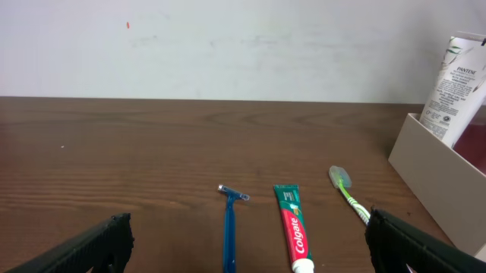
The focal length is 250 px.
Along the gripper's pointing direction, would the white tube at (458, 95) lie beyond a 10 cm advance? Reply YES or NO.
YES

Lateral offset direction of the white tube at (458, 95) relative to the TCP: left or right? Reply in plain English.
Should be right.

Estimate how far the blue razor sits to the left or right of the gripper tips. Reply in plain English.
Around 1.1 cm to the left.

